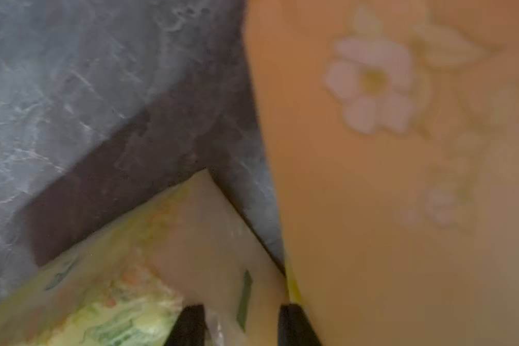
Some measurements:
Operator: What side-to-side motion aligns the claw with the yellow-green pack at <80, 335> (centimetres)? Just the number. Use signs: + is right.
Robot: -4.6
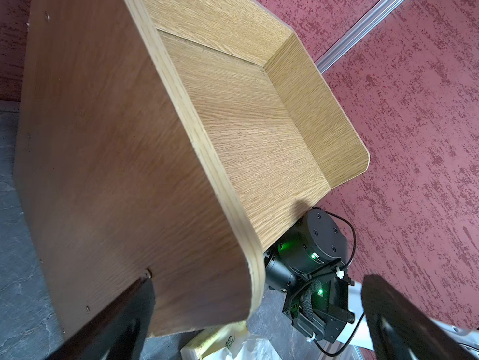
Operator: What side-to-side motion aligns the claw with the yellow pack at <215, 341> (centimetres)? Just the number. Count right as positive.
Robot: -7.8
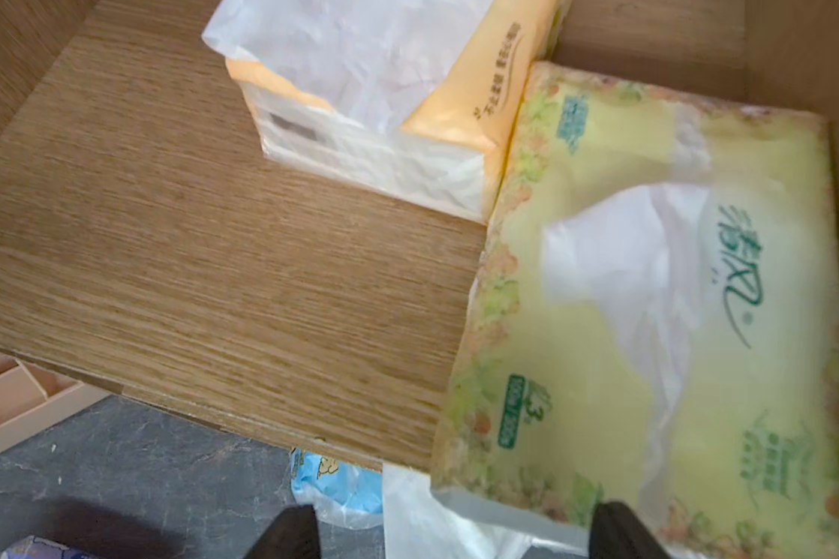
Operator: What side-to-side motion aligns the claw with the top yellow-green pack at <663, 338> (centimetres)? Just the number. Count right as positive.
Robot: 4.9
